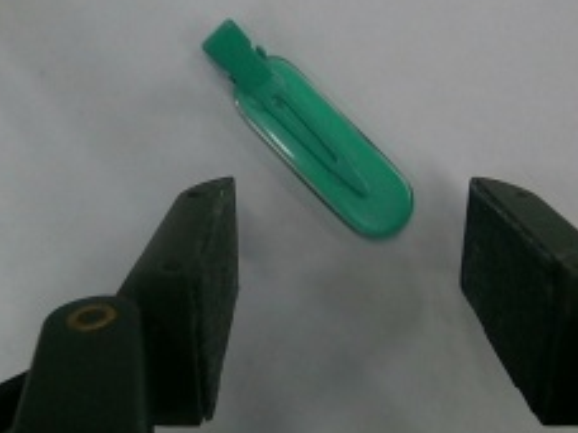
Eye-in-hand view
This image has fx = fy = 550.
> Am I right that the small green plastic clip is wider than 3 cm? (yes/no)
no
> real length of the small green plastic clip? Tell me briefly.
Approximately 5.2 cm.
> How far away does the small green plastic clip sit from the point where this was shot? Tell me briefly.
Roughly 11.1 cm from the viewpoint.
